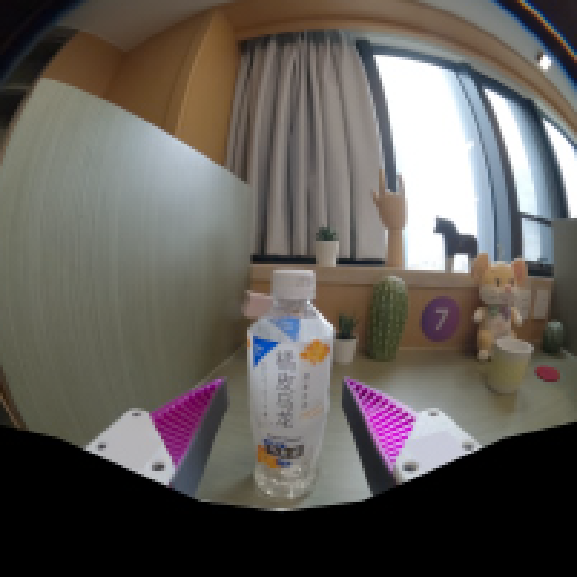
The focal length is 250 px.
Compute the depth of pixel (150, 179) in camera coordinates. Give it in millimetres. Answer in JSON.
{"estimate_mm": 265}
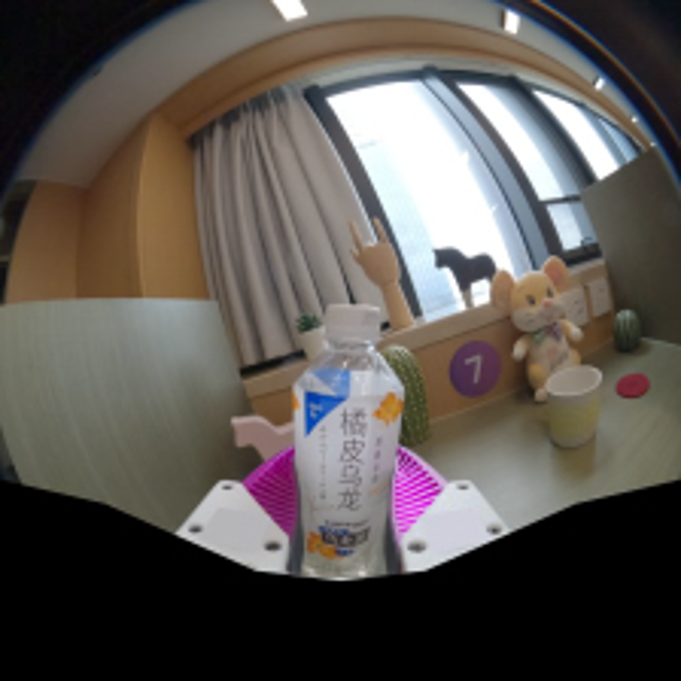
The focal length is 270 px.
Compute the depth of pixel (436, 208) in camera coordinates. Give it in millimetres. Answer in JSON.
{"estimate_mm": 1050}
